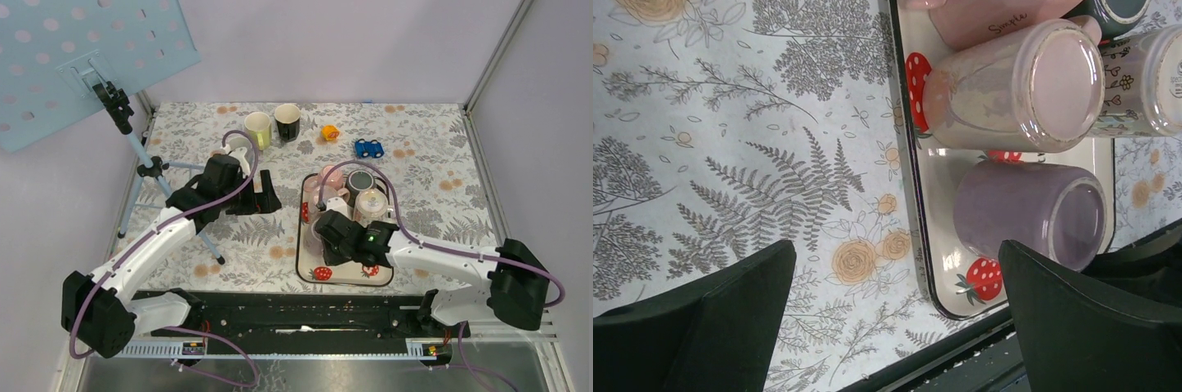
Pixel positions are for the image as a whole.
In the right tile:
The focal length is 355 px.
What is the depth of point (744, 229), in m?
0.265
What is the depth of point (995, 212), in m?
0.270
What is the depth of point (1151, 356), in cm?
6.0
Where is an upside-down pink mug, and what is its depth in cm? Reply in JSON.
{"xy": [1015, 85], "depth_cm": 21.6}
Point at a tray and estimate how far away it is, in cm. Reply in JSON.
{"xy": [927, 187], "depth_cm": 32.3}
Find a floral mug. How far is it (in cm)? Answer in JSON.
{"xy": [1158, 79], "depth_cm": 26.4}
